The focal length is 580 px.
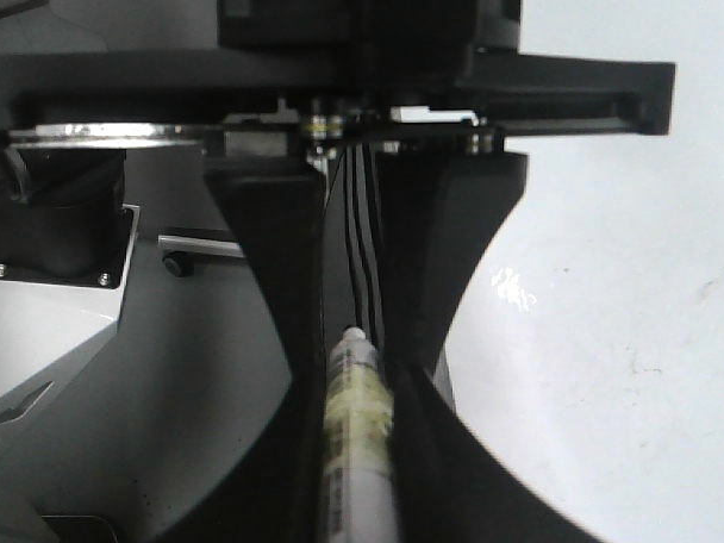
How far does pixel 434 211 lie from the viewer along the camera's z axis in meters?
0.133

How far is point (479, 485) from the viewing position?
0.075m

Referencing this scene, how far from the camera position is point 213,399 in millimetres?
1191

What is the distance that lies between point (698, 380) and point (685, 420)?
21 mm

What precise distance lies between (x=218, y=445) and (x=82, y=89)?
1.115 metres

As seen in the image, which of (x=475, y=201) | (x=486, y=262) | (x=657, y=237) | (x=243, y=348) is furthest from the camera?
(x=243, y=348)

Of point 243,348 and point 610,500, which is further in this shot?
point 243,348

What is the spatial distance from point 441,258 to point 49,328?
1.235ft

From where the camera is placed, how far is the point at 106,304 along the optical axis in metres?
0.430

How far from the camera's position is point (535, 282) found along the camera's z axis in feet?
1.183

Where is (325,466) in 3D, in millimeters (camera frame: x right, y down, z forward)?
(-6, 30, 90)

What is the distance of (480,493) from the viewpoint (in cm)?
7.3

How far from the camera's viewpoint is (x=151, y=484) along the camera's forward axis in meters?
1.066

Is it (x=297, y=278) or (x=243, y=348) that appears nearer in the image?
(x=297, y=278)

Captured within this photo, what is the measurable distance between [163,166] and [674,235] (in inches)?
43.06

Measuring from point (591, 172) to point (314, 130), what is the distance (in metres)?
0.305

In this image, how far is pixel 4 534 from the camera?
23.91 inches

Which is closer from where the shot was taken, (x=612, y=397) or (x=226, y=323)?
(x=612, y=397)

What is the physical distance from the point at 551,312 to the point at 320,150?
259 mm

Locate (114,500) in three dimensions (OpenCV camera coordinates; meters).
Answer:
(-0.430, 0.399, 1.036)

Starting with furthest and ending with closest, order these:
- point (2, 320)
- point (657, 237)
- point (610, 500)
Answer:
point (2, 320) → point (657, 237) → point (610, 500)

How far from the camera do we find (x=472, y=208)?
0.131 meters

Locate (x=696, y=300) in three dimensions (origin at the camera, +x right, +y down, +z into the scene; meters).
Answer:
(0.174, 0.015, 0.308)
